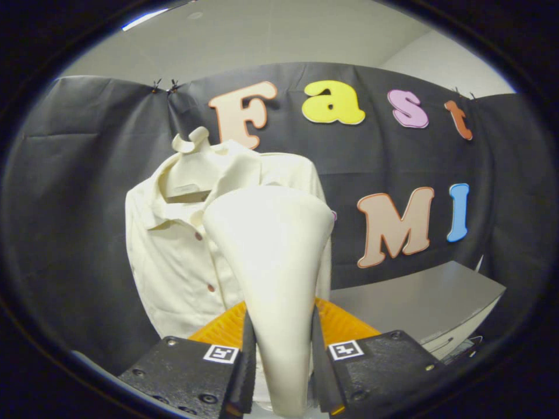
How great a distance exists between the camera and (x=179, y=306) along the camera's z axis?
0.26 metres

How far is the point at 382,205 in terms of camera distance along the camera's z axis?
1.903 ft

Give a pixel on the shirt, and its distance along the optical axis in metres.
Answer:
[169,256], 0.274 metres

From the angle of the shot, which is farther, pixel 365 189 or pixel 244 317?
pixel 365 189

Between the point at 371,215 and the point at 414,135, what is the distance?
414 mm

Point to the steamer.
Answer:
(271,262)

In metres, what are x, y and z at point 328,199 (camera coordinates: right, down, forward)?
(0.157, -0.036, 0.595)

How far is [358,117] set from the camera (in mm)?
539

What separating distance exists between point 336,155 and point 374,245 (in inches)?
15.23

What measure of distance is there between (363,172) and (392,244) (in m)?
0.33

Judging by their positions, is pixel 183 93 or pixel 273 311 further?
pixel 183 93

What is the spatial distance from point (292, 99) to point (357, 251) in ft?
2.18

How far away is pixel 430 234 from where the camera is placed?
0.58m

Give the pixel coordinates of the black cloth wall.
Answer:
(76, 192)

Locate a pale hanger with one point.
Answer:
(193, 142)

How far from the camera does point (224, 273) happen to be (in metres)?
0.26

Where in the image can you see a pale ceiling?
(268, 35)

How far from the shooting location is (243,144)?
58.8cm

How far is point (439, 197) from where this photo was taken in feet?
1.80

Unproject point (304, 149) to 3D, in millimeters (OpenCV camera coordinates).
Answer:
(81, -224, 576)

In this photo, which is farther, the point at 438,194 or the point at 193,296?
the point at 438,194

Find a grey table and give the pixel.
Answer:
(431, 302)

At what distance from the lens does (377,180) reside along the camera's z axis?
569 mm
